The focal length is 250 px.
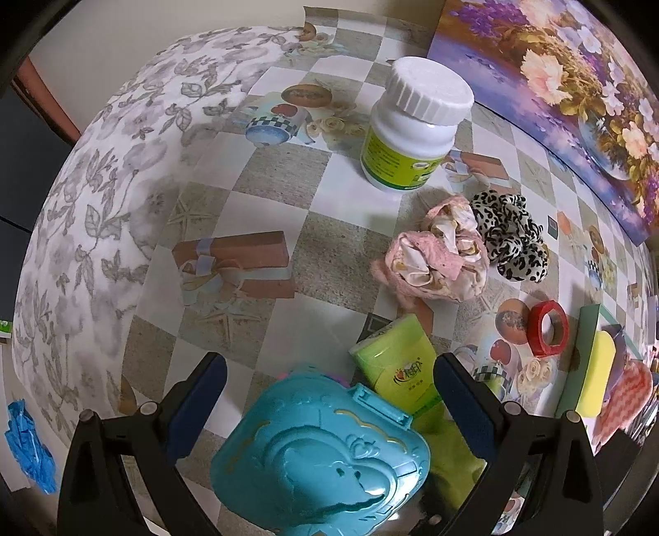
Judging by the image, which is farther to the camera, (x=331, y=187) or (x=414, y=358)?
(x=331, y=187)

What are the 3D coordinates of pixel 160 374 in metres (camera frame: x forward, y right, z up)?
(0.158, -0.132, -0.072)

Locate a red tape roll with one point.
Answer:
[550,334]

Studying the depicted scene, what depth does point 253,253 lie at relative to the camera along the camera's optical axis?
178mm

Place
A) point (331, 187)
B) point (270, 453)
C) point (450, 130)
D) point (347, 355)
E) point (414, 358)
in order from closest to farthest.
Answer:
point (270, 453)
point (450, 130)
point (414, 358)
point (347, 355)
point (331, 187)

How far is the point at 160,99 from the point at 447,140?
34.5 centimetres

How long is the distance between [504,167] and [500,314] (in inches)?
6.43

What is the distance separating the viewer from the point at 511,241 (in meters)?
0.152

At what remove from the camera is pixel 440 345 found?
17.3 centimetres

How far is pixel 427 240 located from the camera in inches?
6.11

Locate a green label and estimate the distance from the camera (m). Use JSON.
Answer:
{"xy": [399, 163], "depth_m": 0.147}

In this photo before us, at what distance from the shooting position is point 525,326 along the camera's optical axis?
179 mm

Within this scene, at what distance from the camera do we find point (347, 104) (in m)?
0.210

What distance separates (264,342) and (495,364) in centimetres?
18.7

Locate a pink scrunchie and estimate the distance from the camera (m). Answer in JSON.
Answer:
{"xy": [433, 252], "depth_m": 0.157}

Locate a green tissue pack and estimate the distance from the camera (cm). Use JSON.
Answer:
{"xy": [396, 367], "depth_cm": 14.5}

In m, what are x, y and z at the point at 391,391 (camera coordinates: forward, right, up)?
(0.144, 0.039, -0.067)

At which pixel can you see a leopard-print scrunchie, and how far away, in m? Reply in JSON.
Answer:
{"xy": [511, 235], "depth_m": 0.160}

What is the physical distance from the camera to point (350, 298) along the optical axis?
0.578ft

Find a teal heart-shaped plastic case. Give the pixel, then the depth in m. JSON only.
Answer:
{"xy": [321, 450], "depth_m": 0.076}

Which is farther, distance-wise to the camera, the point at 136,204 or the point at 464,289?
the point at 136,204

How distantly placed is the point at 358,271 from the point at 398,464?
12.9 cm

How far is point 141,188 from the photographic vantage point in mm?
185
